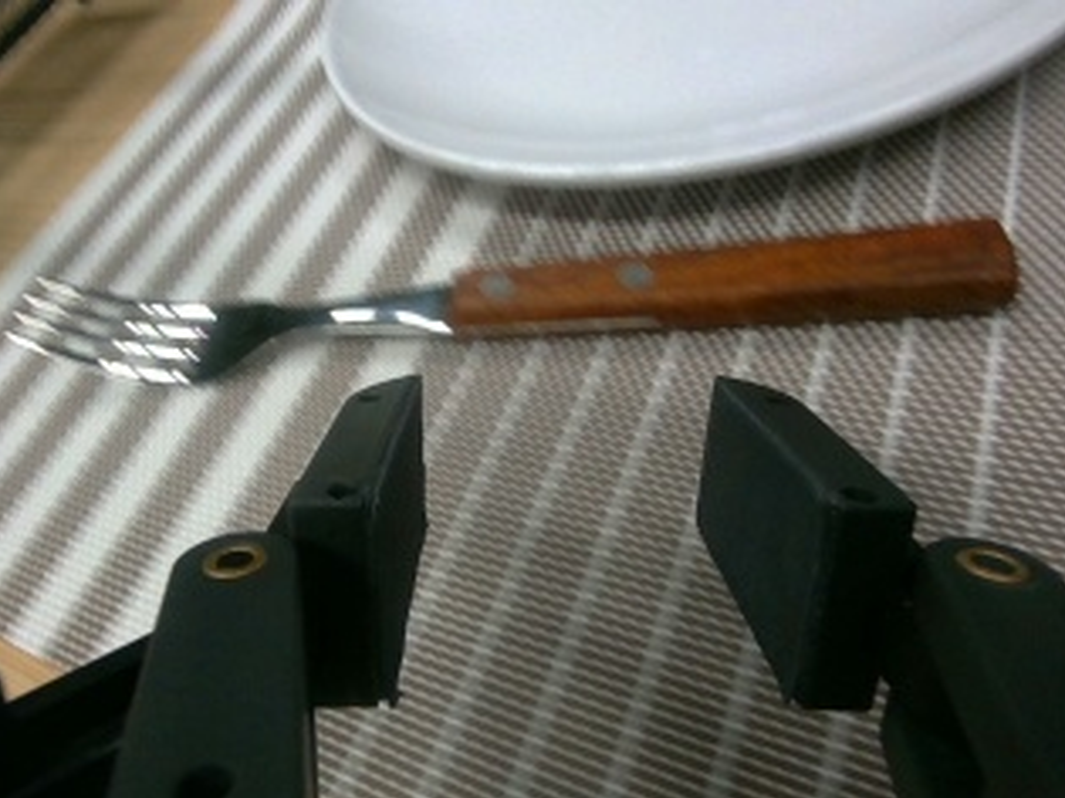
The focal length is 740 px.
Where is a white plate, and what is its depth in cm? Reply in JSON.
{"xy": [532, 92], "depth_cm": 18.7}
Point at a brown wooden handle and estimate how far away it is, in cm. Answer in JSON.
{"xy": [924, 268], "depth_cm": 12.0}
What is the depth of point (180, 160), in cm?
22.7
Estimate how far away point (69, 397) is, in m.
0.180
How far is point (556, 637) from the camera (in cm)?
11.4
